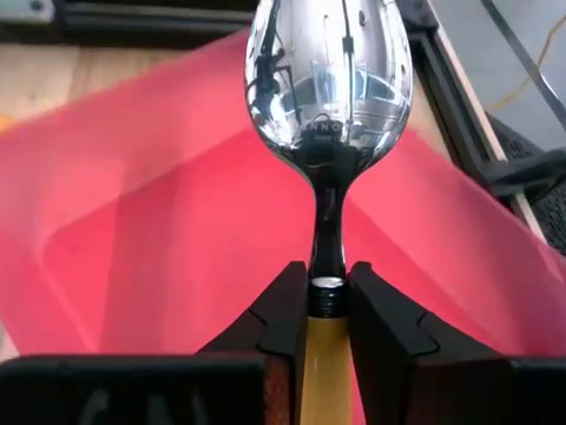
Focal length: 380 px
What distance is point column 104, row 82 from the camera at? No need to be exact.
Approximately 0.28 m
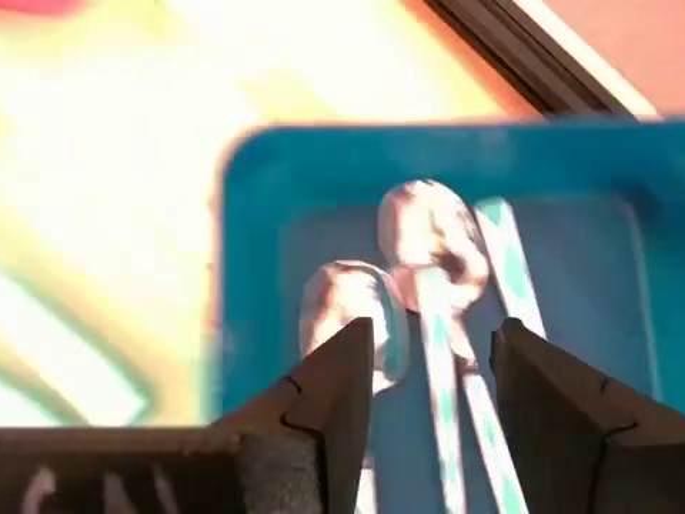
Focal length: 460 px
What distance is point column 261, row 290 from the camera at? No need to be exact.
Approximately 0.19 m
